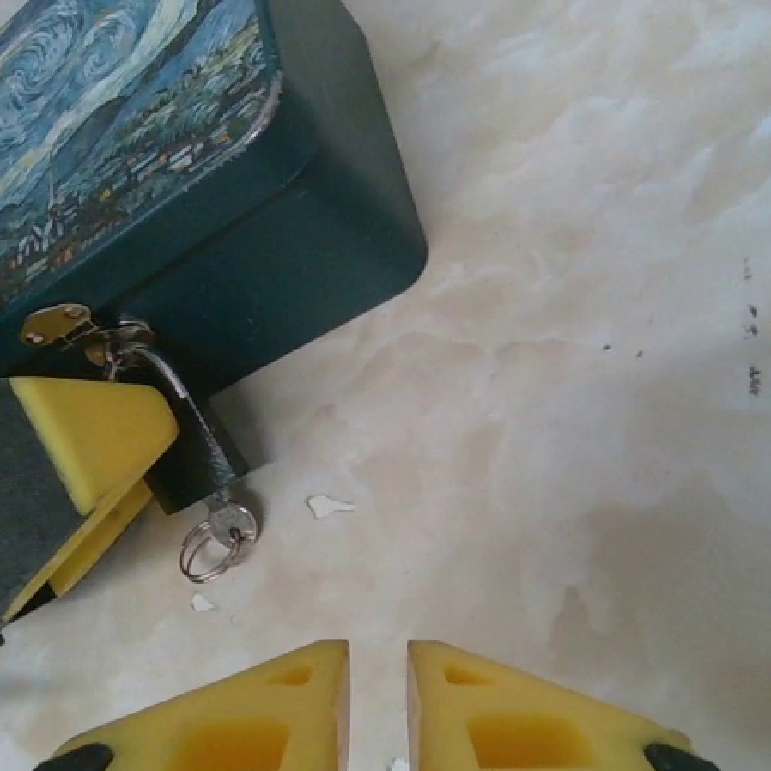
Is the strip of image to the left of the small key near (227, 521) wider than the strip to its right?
no
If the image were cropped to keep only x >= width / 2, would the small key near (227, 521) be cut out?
yes
